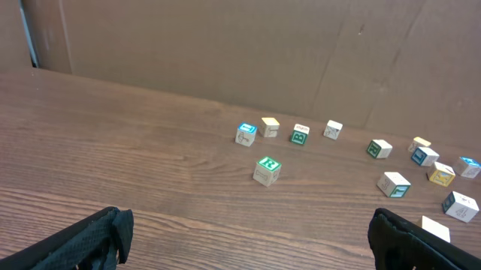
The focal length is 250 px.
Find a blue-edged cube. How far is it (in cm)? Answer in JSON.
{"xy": [425, 157], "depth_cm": 49.6}
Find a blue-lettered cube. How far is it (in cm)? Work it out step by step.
Pixel: (246, 130)
Edge pixels: (243, 145), (248, 124)
Span in the image = √((248 - 243)² + (145 - 124)²) = 22 px
Physical span ≈ 4.1 cm
Depth = focal length × physical span / span in the image = 250 × 4.1 / 22 = 46.6 cm
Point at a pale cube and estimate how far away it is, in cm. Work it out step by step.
Pixel: (460, 206)
Edge pixels: (455, 218), (465, 196)
Span in the image = √((465 - 455)² + (218 - 196)²) = 24 px
Physical span ≈ 3.8 cm
Depth = focal length × physical span / span in the image = 250 × 3.8 / 24 = 39.6 cm
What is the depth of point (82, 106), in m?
0.480
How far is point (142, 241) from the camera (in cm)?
26.1
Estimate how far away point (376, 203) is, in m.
0.382
